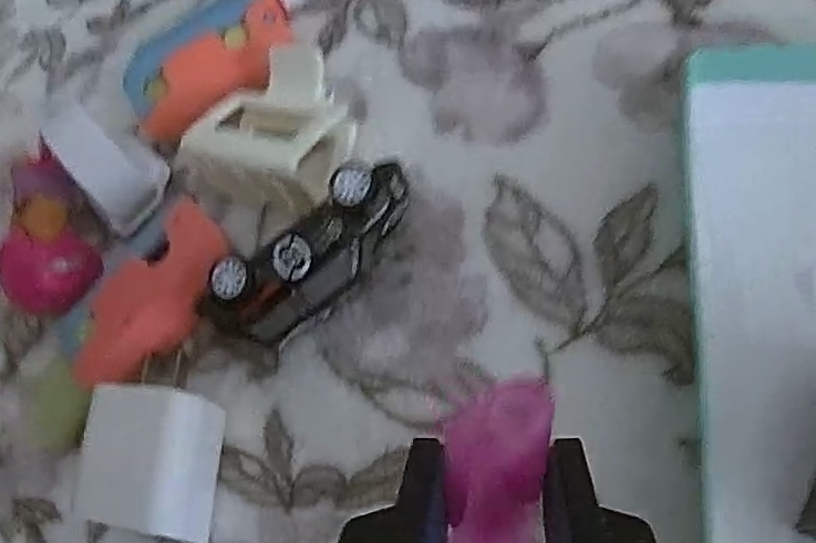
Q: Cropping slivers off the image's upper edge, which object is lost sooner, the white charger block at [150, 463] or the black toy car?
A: The black toy car
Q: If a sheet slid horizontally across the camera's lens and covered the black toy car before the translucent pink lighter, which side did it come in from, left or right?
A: Left
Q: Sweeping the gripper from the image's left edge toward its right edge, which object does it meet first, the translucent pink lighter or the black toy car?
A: The black toy car
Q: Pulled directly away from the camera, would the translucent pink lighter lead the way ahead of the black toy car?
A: No
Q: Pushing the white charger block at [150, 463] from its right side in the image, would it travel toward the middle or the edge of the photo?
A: The edge
